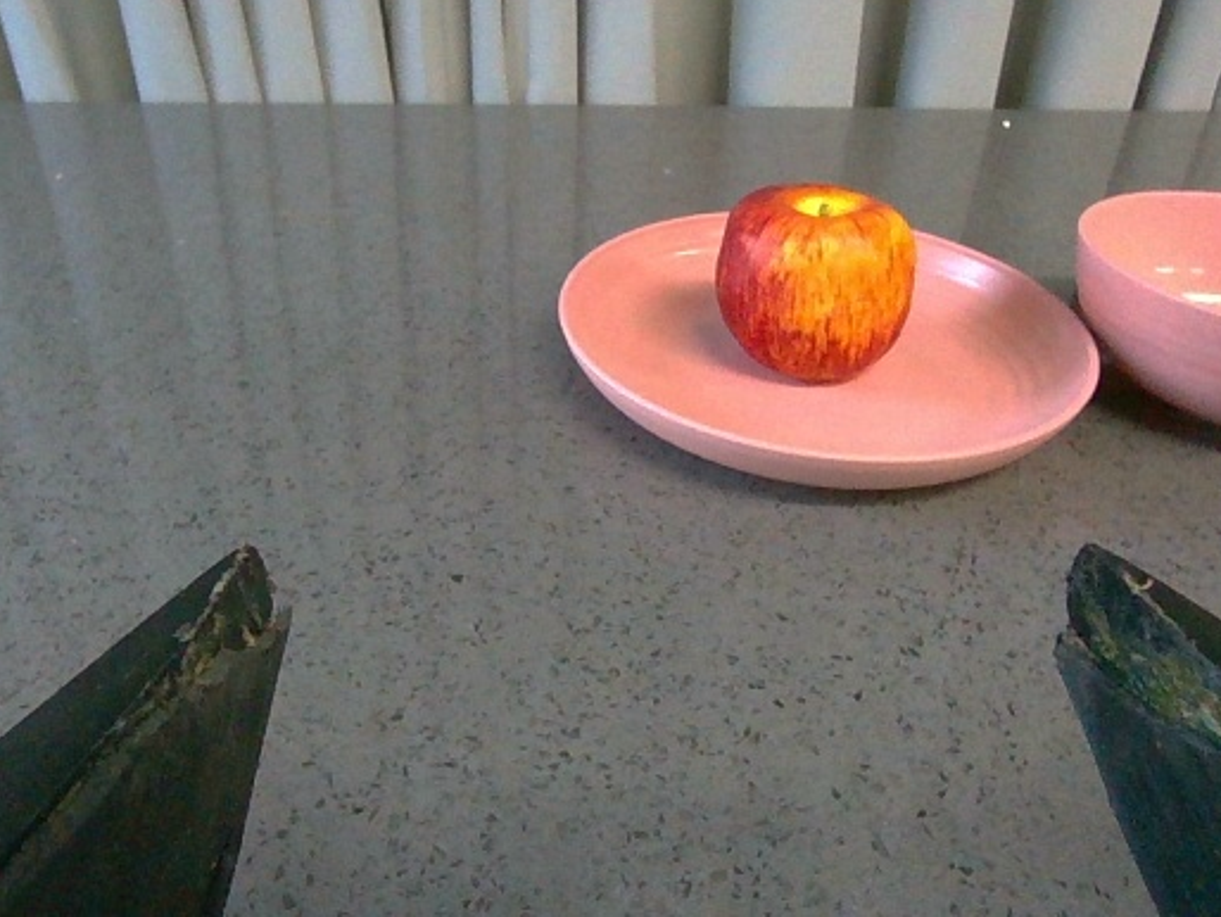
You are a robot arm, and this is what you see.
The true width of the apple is 6.8 centimeters.
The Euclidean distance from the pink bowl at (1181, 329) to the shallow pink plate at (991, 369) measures 6.6 centimeters.
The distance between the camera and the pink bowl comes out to 30.4 centimeters.
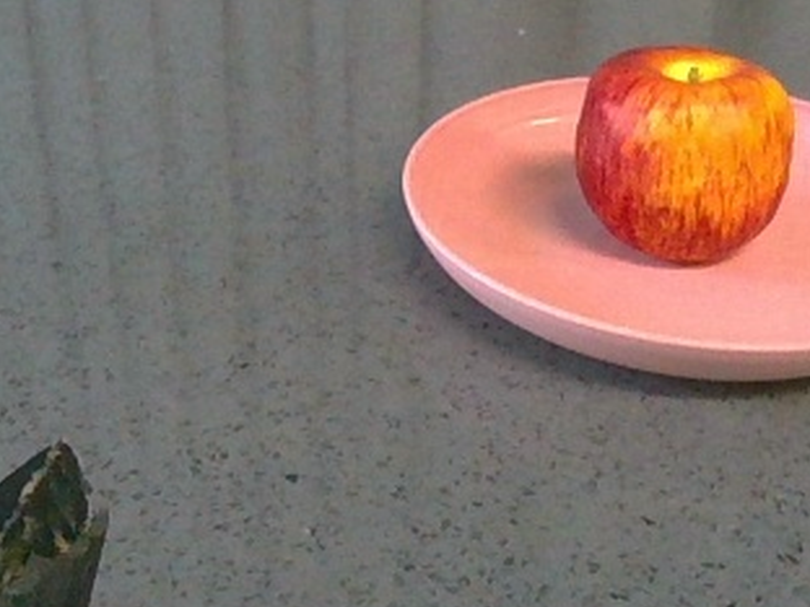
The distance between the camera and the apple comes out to 31.7 centimeters.
